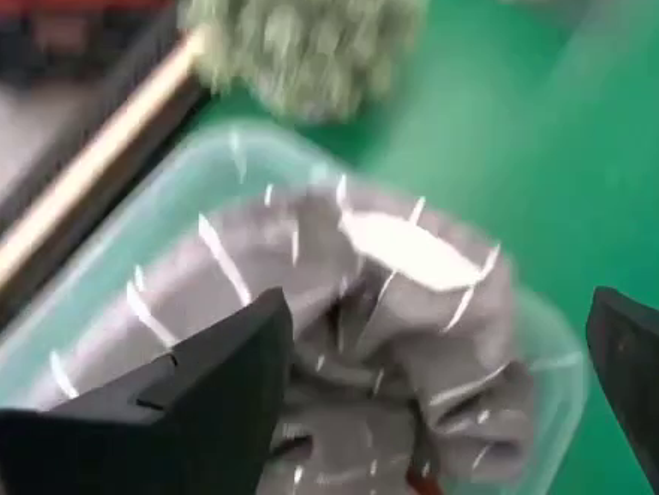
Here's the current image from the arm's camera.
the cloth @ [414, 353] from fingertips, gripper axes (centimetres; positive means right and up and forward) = [+0, -5, +6]
